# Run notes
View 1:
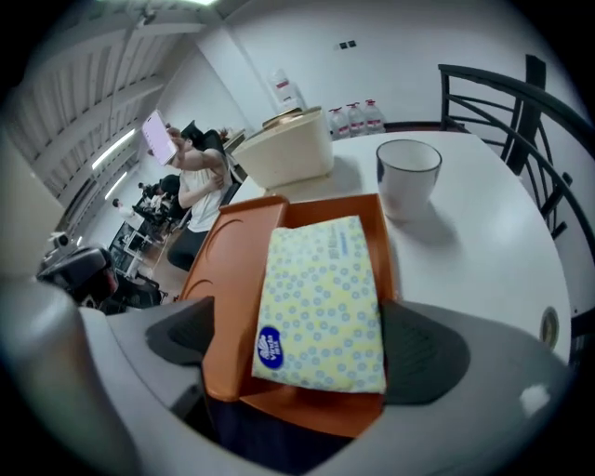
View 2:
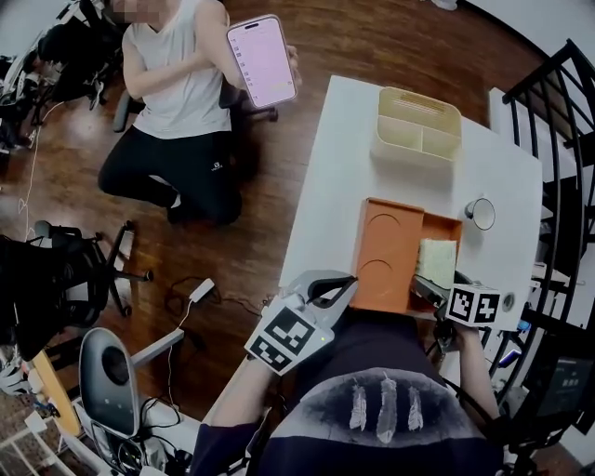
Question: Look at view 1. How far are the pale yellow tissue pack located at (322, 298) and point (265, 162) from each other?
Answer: About 281 millimeters

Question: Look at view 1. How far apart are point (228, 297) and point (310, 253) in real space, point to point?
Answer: About 107 millimeters

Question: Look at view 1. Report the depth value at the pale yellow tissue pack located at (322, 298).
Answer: About 86 millimeters

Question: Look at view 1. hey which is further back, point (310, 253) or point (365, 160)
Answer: Point (365, 160)

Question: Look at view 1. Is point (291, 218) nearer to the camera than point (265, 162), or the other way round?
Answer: Point (291, 218)

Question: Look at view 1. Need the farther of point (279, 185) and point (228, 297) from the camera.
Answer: Point (279, 185)

